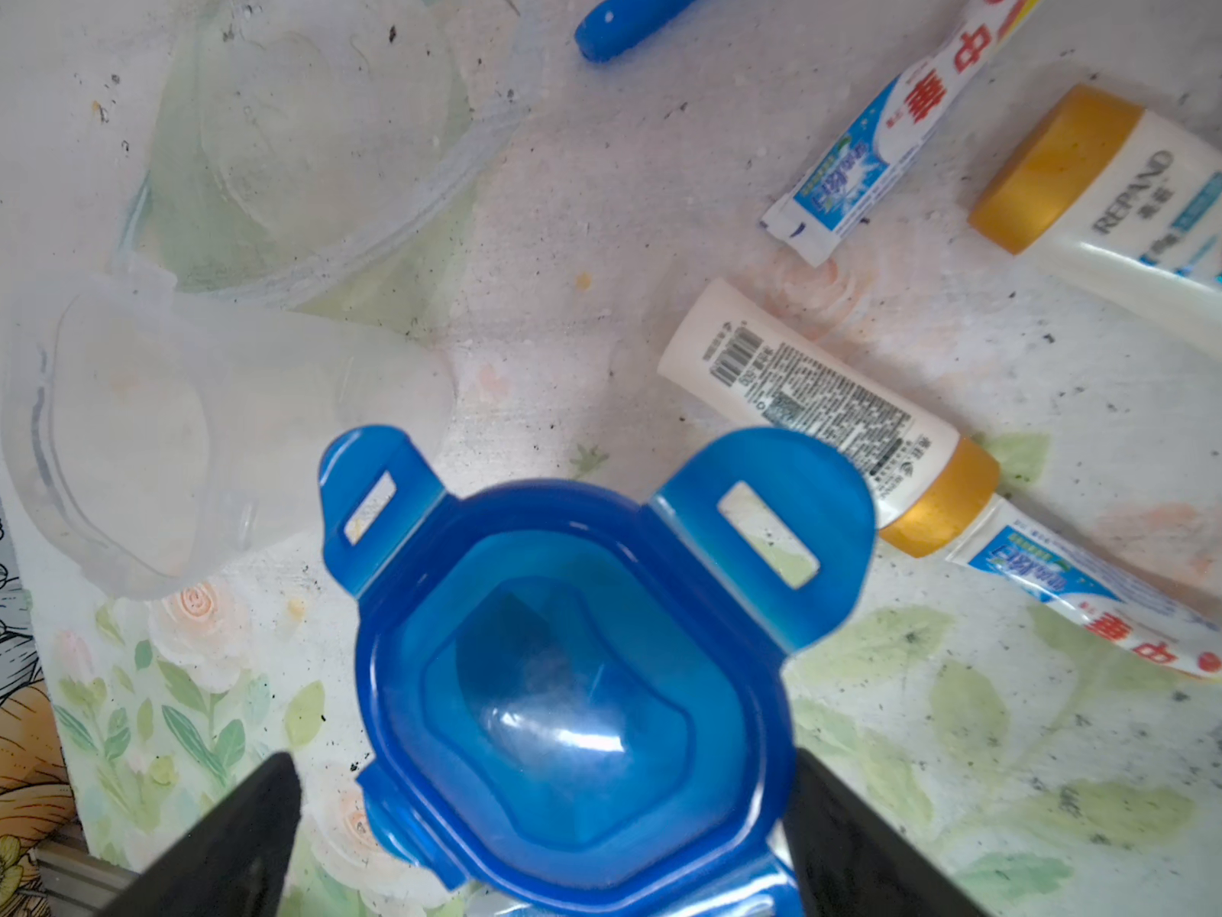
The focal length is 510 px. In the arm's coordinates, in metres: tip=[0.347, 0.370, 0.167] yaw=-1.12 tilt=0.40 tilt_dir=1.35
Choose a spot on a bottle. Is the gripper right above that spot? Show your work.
Bottle: pixel (1111, 199)
Spot straight below the gripper: (546, 752)
Gap right in the picture ≈ 0.134 m
Gap up in the picture ≈ 0.113 m
Picture right, in the arm's axes = (cos(yaw), sin(yaw)) = (cos(-1.12), sin(-1.12)) = (0.436, -0.900)
Picture up, in the arm's axes = (-sin(yaw), cos(yaw)) = (0.900, 0.436)
Move = gap right * picture right + gap up * picture up = 0.134 * (0.436, -0.900) + 0.113 * (0.900, 0.436) = (0.160, -0.071) m
Goal = tip + move = (0.347, 0.370) + (0.160, -0.071) = (0.507, 0.299) m
Length of the move = sqrt(0.160^2 + (-0.071)^2) = 0.175 m
Lined up (within 0.02 m)? 0.175 >= 0.02, so no
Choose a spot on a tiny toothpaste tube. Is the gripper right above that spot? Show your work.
Tiny toothpaste tube: pixel (867, 160)
Spot straight below the gripper: (546, 752)
Gap right in the picture ≈ 0.071 m
Gap up in the picture ≈ 0.133 m
Picture right, in the arm's axes = (cos(yaw), sin(yaw)) = (cos(-1.12), sin(-1.12)) = (0.436, -0.900)
Picture up, in the arm's axes = (-sin(yaw), cos(yaw)) = (0.900, 0.436)
Move = gap right * picture right + gap up * picture up = 0.071 * (0.436, -0.900) + 0.133 * (0.900, 0.436) = (0.151, -0.006) m
Goal = tip + move = (0.347, 0.370) + (0.151, -0.006) = (0.498, 0.364) m
Length of the move = sqrt(0.151^2 + (-0.006)^2) = 0.151 m
Lined up (within 0.02 m)? 0.151 >= 0.02, so no
